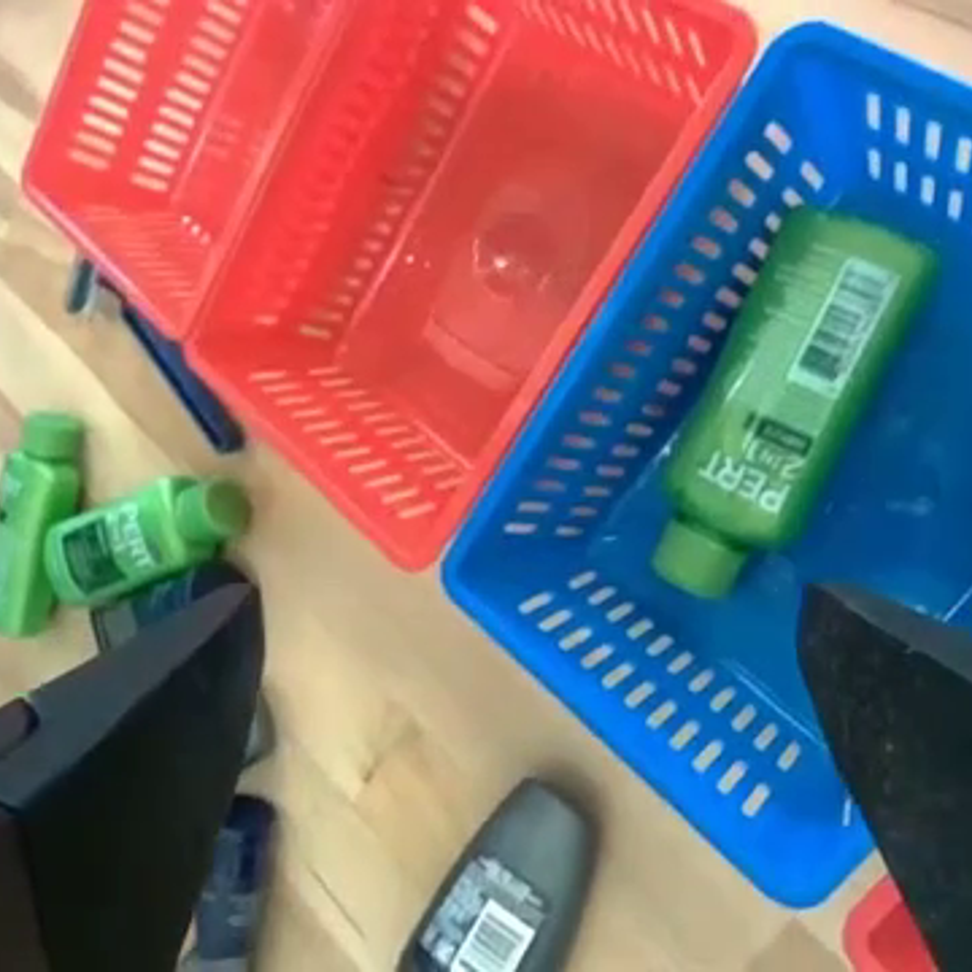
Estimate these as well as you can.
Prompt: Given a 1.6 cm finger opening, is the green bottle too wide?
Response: Yes.

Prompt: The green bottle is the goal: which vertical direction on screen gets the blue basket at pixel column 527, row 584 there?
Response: up

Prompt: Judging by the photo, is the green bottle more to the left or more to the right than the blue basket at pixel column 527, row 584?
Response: right

